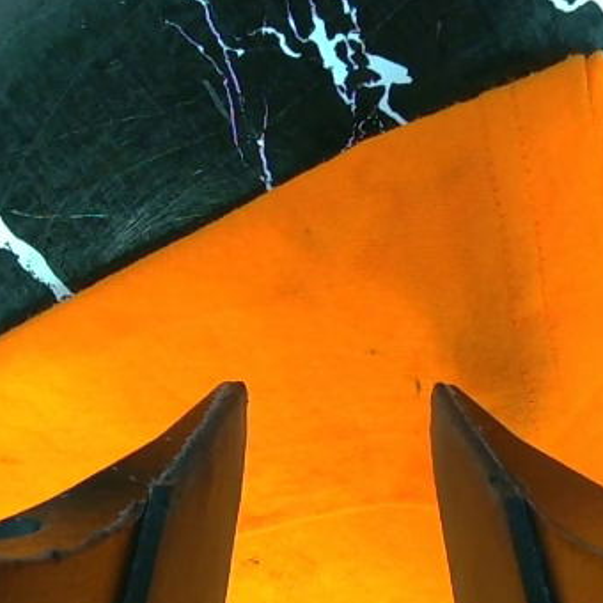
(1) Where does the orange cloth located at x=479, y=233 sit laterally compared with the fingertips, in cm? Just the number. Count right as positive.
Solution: 3.1
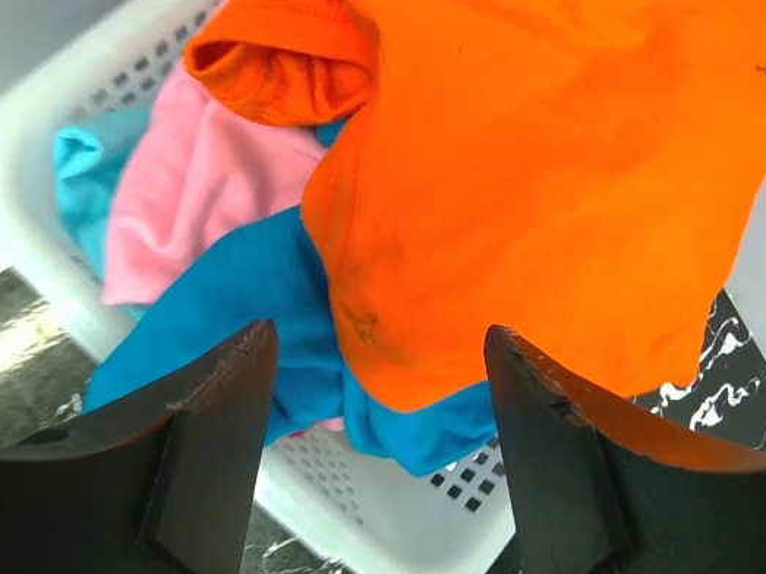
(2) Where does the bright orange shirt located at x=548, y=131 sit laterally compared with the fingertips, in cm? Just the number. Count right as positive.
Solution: 5.8
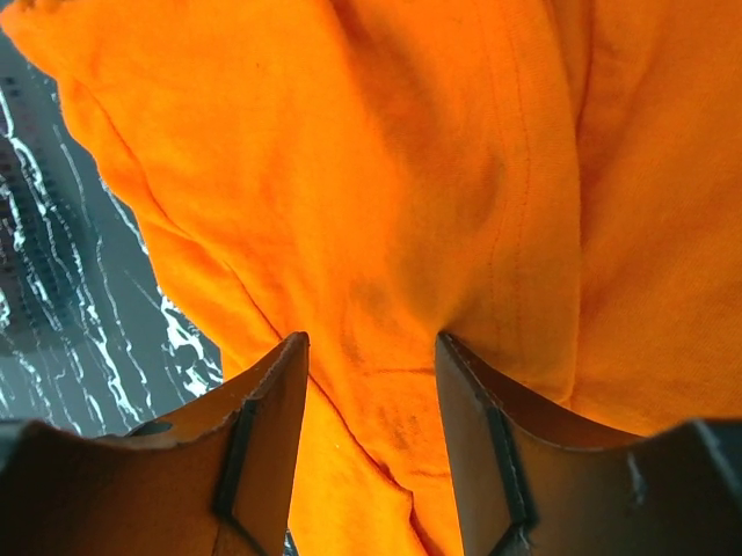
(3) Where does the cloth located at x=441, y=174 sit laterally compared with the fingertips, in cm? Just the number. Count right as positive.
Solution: 2.0
